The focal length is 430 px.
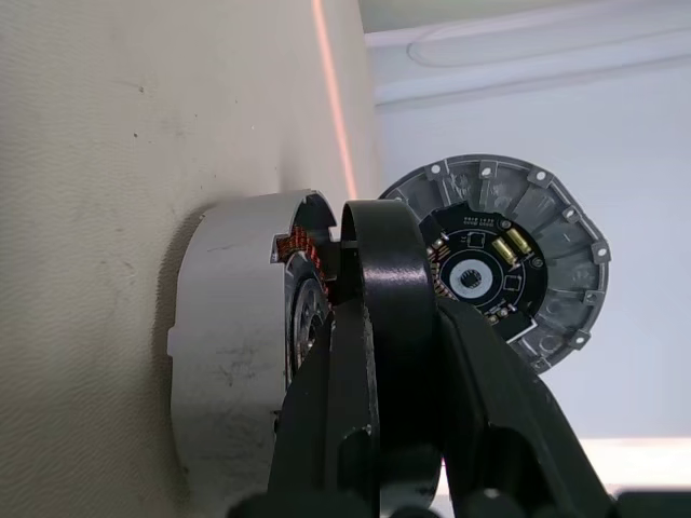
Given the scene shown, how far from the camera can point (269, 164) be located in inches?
7.71

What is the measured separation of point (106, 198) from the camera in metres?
0.089

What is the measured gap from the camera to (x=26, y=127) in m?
0.073

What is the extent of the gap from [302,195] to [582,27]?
1.063 m

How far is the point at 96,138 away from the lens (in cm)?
8.8

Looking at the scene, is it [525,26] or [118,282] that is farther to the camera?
[525,26]

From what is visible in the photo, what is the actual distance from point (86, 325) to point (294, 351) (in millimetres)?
42

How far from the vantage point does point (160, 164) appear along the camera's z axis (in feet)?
0.355

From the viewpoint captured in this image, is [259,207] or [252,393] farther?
[259,207]

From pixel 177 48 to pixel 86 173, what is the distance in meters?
0.058

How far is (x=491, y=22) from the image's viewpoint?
3.019 ft

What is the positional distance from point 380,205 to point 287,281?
0.031 m

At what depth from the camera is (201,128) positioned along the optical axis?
13.2 cm

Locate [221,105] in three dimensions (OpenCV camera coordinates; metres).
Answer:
(-0.044, -0.055, 0.150)

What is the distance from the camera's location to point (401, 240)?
9.7 cm

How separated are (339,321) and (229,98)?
0.112 metres

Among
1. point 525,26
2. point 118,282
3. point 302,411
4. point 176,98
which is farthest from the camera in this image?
point 525,26

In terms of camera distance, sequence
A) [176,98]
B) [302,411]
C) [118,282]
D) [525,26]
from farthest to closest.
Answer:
[525,26] → [176,98] → [118,282] → [302,411]

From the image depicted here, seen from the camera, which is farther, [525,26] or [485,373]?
[525,26]

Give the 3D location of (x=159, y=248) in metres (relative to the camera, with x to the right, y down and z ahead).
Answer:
(-0.046, -0.003, 0.104)

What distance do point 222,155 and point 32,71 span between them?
0.074 metres

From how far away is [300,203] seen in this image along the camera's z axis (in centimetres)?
12.5

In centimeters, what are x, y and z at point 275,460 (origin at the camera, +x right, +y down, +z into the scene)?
(-1.0, 2.8, 5.9)
